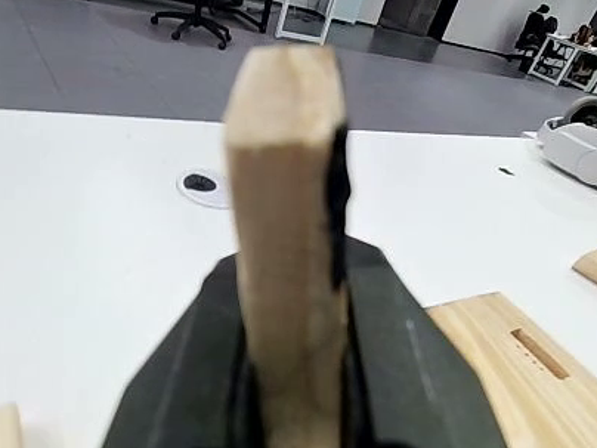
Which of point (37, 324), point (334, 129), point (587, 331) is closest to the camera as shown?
point (334, 129)

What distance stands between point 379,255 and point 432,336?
0.019 m

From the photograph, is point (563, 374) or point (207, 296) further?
point (563, 374)

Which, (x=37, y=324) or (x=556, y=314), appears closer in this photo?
(x=37, y=324)

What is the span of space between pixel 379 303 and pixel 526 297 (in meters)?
0.414

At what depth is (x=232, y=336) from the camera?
0.204 feet

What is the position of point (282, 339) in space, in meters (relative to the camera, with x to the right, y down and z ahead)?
(-0.002, 0.016, 0.061)

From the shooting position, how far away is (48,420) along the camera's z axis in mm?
203

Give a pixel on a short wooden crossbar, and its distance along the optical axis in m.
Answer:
(284, 226), 0.055 m

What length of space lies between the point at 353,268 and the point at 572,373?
0.831ft

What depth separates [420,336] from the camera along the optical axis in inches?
2.44

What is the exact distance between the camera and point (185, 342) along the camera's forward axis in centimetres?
6.1

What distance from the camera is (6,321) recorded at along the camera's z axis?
24.1cm

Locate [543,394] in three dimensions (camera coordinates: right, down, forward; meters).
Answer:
(0.129, 0.090, 0.242)

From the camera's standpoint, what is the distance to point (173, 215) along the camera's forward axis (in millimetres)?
372

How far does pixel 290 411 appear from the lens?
0.067 meters

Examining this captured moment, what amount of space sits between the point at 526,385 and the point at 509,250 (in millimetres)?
279

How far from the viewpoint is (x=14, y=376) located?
216 mm
